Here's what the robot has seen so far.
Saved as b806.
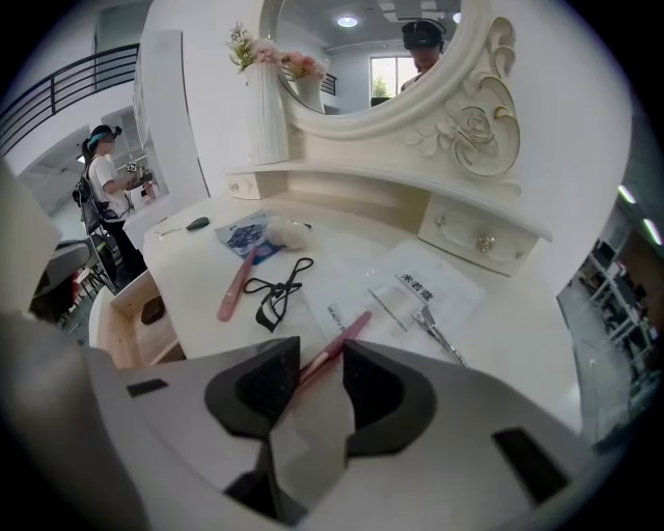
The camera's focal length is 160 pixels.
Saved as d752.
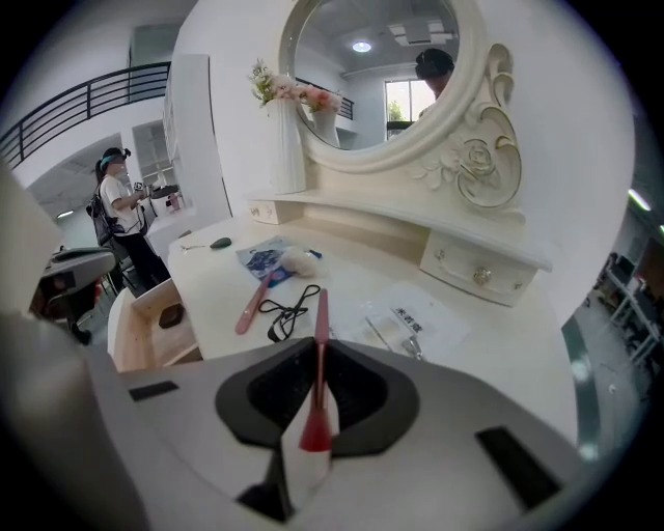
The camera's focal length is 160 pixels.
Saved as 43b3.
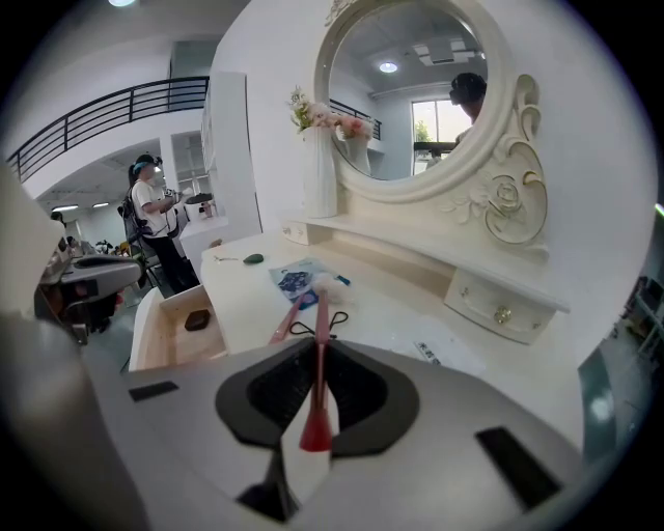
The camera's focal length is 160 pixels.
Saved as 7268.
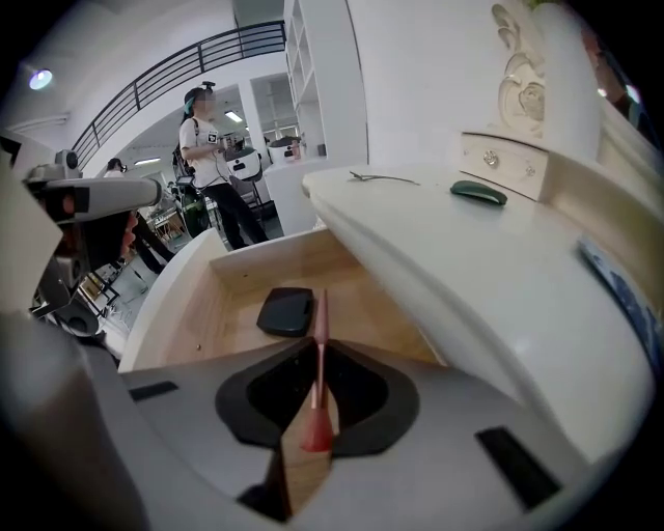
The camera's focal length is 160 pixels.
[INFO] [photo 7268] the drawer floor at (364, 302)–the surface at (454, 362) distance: 6.2 inches
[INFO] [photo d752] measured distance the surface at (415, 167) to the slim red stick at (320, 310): 12.4 inches
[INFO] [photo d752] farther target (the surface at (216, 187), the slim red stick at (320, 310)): the surface at (216, 187)
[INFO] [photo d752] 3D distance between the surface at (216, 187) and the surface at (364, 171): 41.9 inches
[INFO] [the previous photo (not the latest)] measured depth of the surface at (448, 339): 6.5 inches
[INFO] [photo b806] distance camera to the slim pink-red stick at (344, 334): 4.5 inches
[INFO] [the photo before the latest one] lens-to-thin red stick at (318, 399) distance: 3.4 inches
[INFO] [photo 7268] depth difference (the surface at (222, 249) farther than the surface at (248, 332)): 2.6 inches
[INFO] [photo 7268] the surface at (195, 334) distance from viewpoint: 5.5 inches
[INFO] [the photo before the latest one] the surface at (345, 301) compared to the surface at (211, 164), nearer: the surface at (345, 301)
